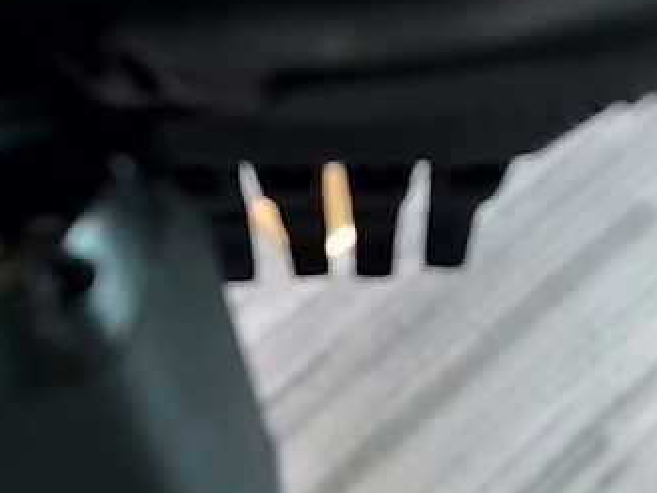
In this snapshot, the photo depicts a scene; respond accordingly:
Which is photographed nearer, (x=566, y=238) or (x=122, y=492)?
(x=122, y=492)

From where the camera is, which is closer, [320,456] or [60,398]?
[60,398]

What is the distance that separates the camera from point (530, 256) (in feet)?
2.04

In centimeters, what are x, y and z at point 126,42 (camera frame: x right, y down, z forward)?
(-1.8, -1.9, 5.8)

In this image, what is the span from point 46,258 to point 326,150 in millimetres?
33

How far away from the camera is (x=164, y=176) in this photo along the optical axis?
81mm

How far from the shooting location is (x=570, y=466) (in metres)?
0.52

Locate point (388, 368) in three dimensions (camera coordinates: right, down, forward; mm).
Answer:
(61, 123, 601)

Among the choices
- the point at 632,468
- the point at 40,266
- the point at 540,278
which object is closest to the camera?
the point at 40,266

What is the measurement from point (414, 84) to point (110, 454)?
56mm

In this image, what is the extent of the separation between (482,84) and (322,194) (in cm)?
5.1

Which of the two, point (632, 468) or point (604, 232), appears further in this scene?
point (604, 232)

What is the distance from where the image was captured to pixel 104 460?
0.07 metres

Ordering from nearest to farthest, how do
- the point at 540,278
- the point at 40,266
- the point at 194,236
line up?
the point at 40,266 < the point at 194,236 < the point at 540,278

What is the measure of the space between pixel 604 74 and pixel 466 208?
4.4 centimetres

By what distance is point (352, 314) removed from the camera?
636 mm

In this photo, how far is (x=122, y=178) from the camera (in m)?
0.07

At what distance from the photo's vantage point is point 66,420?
0.234ft

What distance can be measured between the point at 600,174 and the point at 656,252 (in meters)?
0.11

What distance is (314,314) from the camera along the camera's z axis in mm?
645

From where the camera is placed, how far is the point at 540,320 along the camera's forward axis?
23.18 inches

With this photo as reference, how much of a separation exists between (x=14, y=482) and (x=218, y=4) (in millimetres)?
60

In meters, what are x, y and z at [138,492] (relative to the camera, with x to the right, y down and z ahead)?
(-0.024, 0.031, 0.077)
